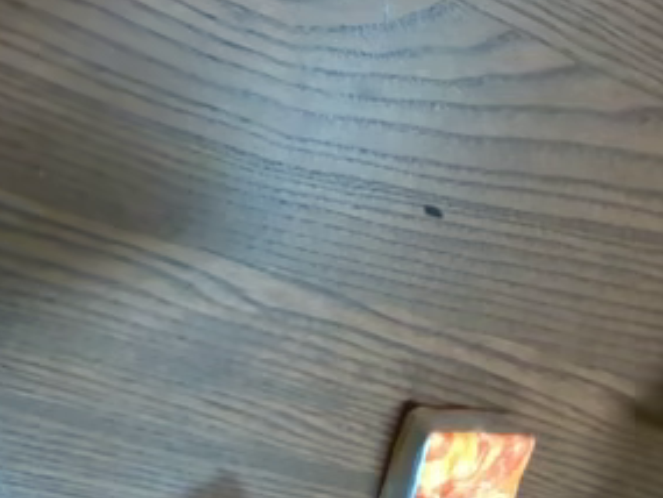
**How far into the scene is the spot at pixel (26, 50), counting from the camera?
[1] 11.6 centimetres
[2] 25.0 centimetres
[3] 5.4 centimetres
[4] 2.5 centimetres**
2

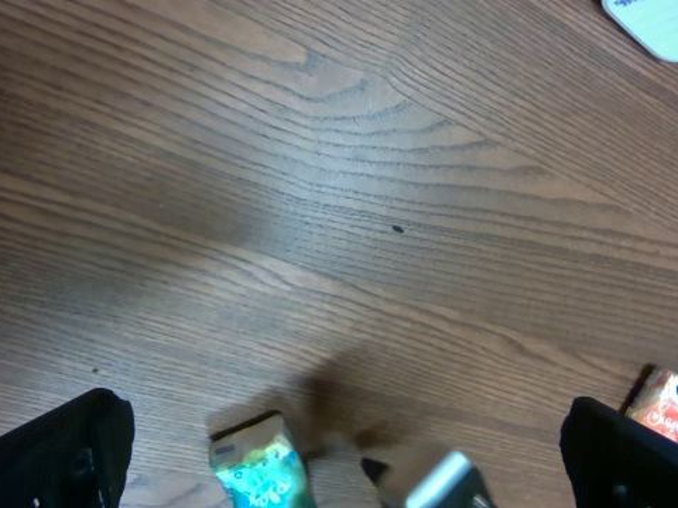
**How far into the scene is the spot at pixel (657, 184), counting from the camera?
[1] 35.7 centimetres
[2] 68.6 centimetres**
1

